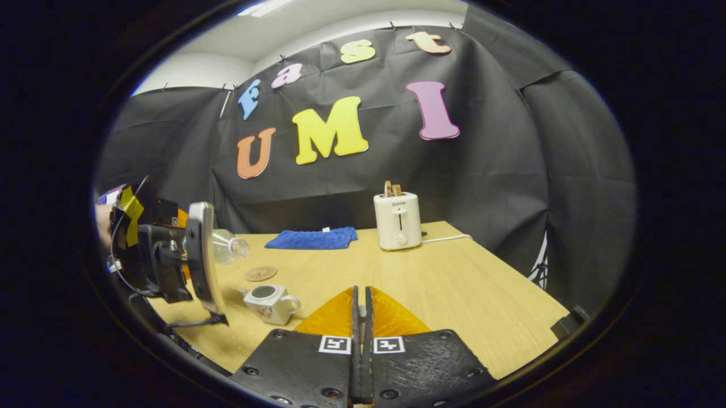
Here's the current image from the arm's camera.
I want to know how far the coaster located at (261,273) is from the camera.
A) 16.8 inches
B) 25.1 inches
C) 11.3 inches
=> A) 16.8 inches
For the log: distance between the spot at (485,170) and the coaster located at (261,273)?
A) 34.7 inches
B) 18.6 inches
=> A) 34.7 inches
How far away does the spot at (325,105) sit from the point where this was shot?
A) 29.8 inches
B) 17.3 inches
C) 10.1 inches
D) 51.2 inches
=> A) 29.8 inches
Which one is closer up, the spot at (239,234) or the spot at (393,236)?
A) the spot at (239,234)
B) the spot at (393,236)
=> B) the spot at (393,236)
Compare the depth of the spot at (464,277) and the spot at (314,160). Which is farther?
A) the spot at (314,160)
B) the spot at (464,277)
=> A) the spot at (314,160)
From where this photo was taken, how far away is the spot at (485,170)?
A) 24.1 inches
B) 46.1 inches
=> A) 24.1 inches
